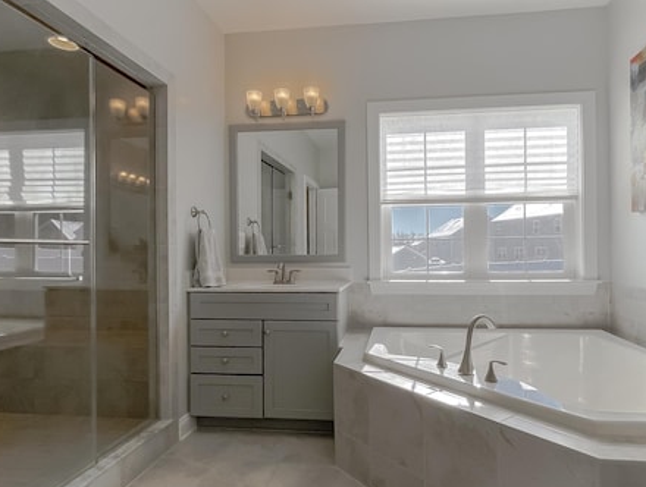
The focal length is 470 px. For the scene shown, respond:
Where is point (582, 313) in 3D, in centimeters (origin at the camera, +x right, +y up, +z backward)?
(168, -45, -290)

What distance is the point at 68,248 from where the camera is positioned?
6.68 ft

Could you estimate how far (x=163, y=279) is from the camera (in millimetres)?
2622

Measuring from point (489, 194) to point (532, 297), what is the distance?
2.46 feet

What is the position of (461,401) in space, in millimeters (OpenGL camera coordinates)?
(494, -562, -1594)

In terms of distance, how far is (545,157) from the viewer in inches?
122

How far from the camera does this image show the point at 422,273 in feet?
10.6

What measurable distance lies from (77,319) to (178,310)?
2.20ft

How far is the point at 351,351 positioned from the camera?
98.2 inches

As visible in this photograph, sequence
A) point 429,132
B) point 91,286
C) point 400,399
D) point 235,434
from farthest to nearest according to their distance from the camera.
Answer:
1. point 429,132
2. point 235,434
3. point 91,286
4. point 400,399

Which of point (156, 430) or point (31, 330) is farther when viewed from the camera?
point (156, 430)

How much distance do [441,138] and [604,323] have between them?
5.34 feet

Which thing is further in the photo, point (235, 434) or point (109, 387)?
point (235, 434)

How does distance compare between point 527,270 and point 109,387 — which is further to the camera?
point 527,270

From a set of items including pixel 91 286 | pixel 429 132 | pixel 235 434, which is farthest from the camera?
pixel 429 132

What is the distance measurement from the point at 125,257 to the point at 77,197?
43 centimetres

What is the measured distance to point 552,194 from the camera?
10.1ft

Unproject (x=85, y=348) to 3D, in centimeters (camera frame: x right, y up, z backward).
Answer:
(-105, -47, -214)

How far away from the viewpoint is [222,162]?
3378mm

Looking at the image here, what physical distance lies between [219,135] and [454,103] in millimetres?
1601

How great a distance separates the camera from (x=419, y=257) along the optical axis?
3.24 metres

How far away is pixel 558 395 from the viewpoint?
7.55 feet

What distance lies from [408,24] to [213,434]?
9.54 feet
